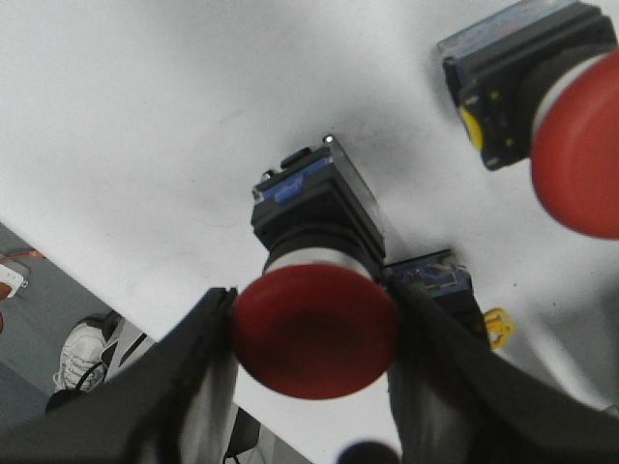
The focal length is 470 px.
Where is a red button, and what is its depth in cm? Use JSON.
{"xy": [316, 328], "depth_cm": 10.4}
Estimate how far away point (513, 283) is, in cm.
19.3
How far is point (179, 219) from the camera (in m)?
0.176
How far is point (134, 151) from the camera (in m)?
0.163
